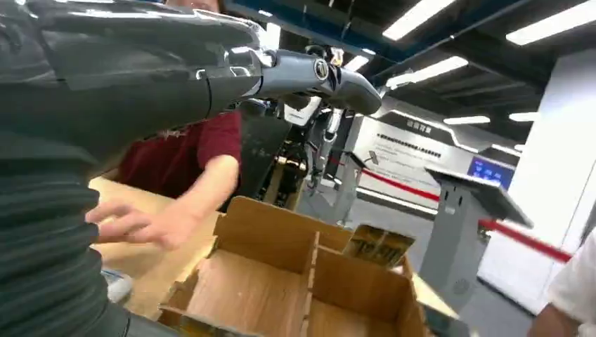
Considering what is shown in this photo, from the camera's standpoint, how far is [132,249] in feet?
1.385

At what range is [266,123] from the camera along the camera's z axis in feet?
3.432

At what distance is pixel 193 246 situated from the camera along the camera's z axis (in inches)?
19.42
